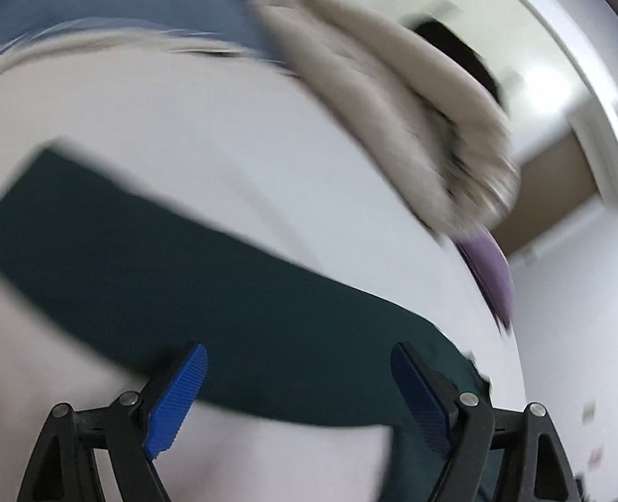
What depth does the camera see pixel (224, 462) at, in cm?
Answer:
10.4 cm
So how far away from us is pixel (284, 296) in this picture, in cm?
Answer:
18.5 cm
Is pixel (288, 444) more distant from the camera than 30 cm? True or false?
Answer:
False
